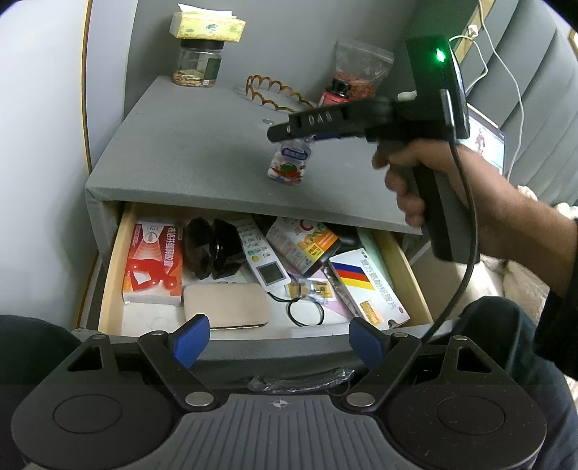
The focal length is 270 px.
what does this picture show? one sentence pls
A hand holding a black device over a grey surface, with an open drawer of assorted small items below and a black game controller in front.

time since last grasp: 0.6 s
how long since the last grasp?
0.6 s

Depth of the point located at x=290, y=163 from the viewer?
27.4 centimeters.

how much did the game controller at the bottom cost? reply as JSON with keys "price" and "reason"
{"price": null, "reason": "can't tell the price from a photo"}

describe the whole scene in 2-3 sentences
An open drawer under a grey surface holds a mix of small items, including a red and white packet, a brown flat piece and several boxes. A hand with dark nails holds a black device on the right, near a small bottle-like item above the surface. A black game controller with blue-topped sticks is in the foreground, with more containers at the back of the surface.

